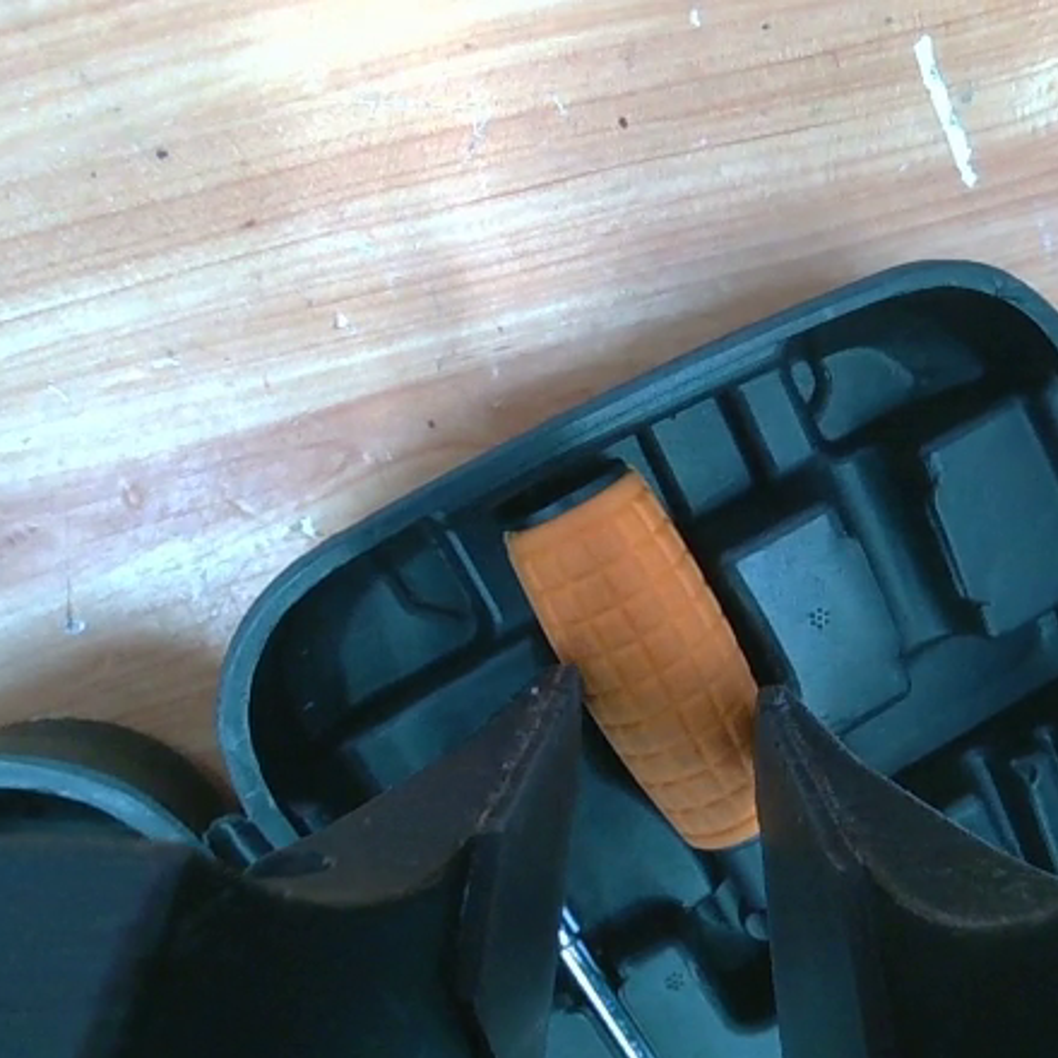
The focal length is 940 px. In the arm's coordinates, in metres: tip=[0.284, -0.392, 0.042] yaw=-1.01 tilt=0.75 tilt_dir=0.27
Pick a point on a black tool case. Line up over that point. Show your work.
Black tool case: pixel (898, 482)
Where the gripper would land: (664, 702)
Offset right in the image ≈ 0.043 m
Offset up in the image ≈ 0.034 m
Image right, in the arm's axes = (cos(yaw), sin(yaw)) = (cos(-1.01), sin(-1.01)) = (0.532, -0.847)
Image up, in the arm's axes = (-sin(yaw), cos(yaw)) = (0.847, 0.532)
Move = offset right × image right + offset up × image up = 0.043 × (0.532, -0.847) + 0.034 × (0.847, 0.532) = (0.052, -0.018) m
Target = tip + move = (0.284, -0.392) + (0.052, -0.018) = (0.336, -0.410) m
Length of the move = √(0.052² + (-0.018)²) = 0.055 m
Lined up before moving (within 0.02 m)? 0.055 ≥ 0.02, so no
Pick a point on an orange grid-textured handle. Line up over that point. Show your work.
Orange grid-textured handle: pixel (623, 602)
Where the gripper would land: (664, 702)
Offset right in the image ≈ -0.007 m
Offset up in the image ≈ 0.016 m
Image right, in the arm's axes = (cos(yaw), sin(yaw)) = (cos(-1.01), sin(-1.01)) = (0.532, -0.847)
Image up, in the arm's axes = (-sin(yaw), cos(yaw)) = (0.847, 0.532)
Move = offset right × image right + offset up × image up = -0.007 × (0.532, -0.847) + 0.016 × (0.847, 0.532) = (0.010, 0.014) m
Target = tip + move = (0.284, -0.392) + (0.010, 0.014) = (0.294, -0.378) m
Length of the move = √(0.010² + 0.014²) = 0.017 m
Lined up before moving (within 0.02 m)? 0.017 < 0.02, so yes
